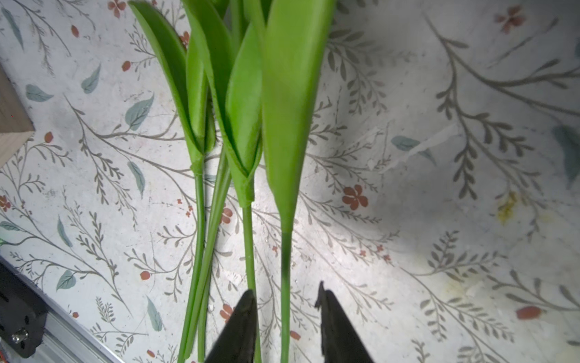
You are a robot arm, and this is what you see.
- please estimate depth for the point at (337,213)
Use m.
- 0.136 meters
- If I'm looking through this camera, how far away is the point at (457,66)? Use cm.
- 10.6 centimeters
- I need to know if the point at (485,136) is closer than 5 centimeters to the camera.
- no
